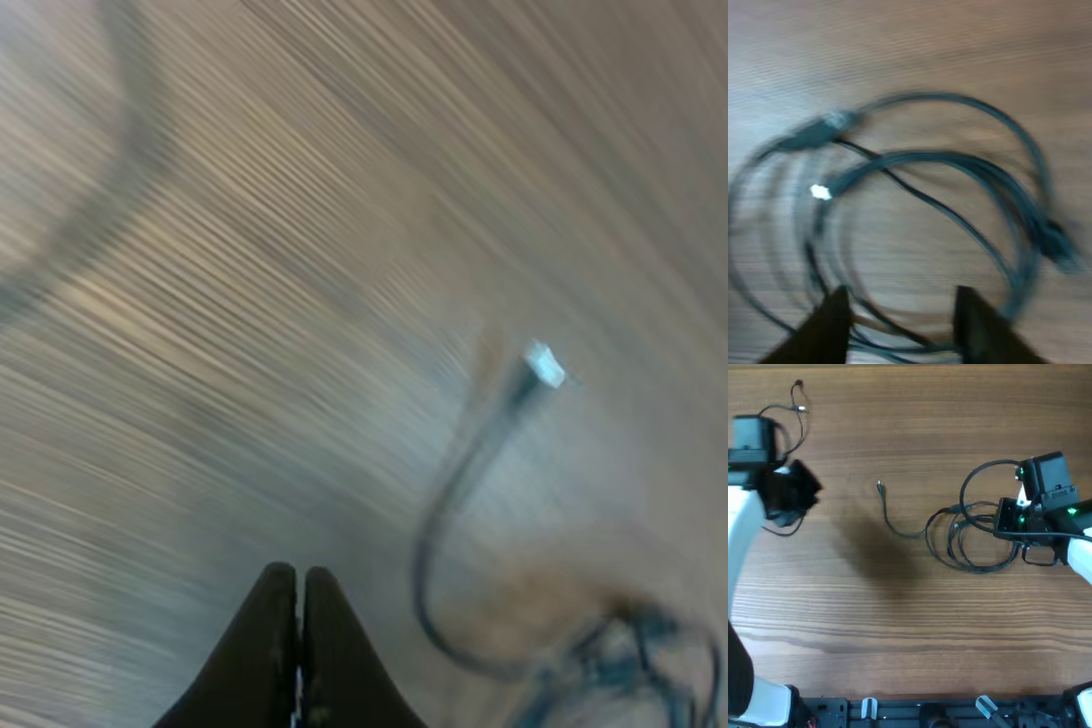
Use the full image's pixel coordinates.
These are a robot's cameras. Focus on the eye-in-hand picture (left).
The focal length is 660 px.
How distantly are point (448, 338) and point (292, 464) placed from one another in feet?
0.241

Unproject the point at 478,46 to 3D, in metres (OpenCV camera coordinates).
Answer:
(0.037, -0.105, 0.221)

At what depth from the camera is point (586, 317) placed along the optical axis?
0.275 meters

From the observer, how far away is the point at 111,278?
0.605ft

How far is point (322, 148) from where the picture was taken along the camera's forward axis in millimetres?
204

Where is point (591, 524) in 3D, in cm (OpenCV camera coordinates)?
(10.4, 7.4, 31.2)

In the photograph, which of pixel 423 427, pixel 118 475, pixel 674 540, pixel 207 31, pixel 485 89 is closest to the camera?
pixel 207 31

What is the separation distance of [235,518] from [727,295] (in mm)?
242

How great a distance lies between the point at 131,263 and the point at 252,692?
0.498ft

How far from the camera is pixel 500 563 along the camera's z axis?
29.0 cm

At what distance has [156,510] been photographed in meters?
0.209

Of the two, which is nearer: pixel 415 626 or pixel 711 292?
pixel 415 626

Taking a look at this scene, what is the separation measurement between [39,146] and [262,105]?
0.210ft

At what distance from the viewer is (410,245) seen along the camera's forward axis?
0.749 ft

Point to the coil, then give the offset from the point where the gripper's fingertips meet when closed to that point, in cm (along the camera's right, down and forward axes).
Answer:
(629,658), offset (14.8, 12.0, 26.0)

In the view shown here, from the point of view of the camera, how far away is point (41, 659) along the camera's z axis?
0.204 metres

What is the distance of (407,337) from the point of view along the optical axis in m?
0.237

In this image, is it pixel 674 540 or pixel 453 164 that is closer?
pixel 453 164
